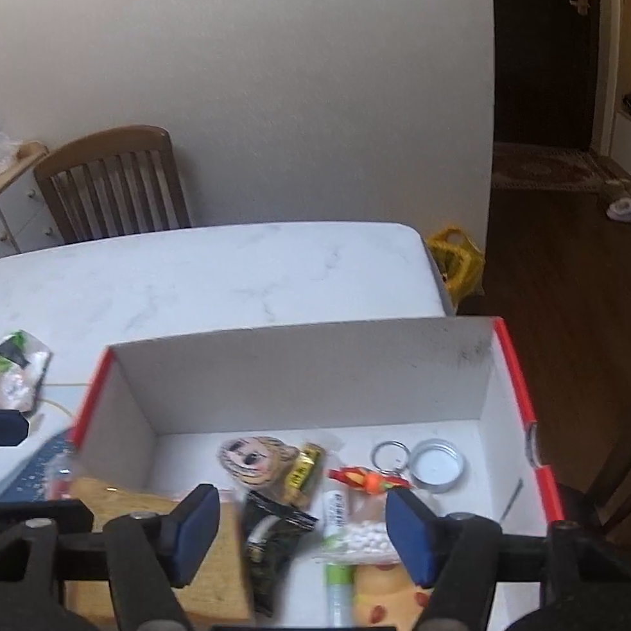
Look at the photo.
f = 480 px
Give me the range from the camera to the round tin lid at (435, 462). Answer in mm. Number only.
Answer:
345
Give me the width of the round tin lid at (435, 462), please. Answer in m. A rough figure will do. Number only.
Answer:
0.04
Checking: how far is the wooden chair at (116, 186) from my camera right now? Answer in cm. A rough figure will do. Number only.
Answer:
121
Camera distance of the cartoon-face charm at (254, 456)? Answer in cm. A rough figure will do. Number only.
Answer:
33
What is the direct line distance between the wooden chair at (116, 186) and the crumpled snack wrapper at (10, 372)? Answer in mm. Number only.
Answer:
988
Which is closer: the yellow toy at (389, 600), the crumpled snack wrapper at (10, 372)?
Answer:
yellow toy
